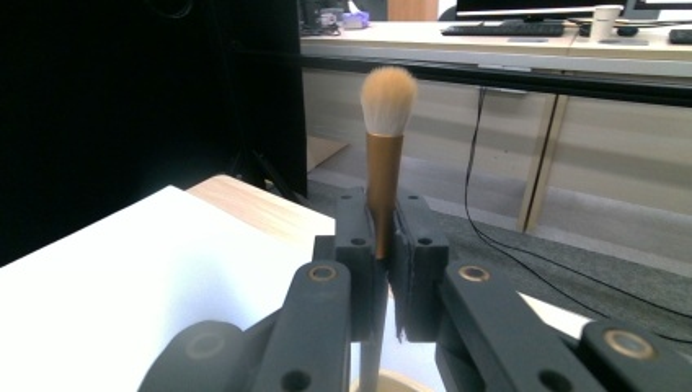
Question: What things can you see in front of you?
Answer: Makeup brush, gripper, white table surface, desk, keyboard, monitors, cup, black cables

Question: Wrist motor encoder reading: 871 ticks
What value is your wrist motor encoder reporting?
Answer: My wrist motor encoder is reporting 871 ticks.

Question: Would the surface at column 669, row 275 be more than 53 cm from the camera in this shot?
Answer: Yes

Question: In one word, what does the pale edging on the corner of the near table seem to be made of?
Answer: Wood

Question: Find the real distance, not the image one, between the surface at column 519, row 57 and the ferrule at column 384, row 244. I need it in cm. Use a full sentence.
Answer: Taking depth into account, the surface at column 519, row 57 and the ferrule at column 384, row 244 are 121.9 cm apart.

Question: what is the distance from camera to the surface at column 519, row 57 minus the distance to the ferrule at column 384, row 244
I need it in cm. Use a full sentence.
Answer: The difference in camera distance, the surface at column 519, row 57 minus the ferrule at column 384, row 244, is 100.3 cm.

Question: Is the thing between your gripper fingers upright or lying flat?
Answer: Upright

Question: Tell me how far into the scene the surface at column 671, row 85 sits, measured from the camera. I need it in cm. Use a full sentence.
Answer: In camera coordinates, the surface at column 671, row 85 has a depth of 71.7 cm.

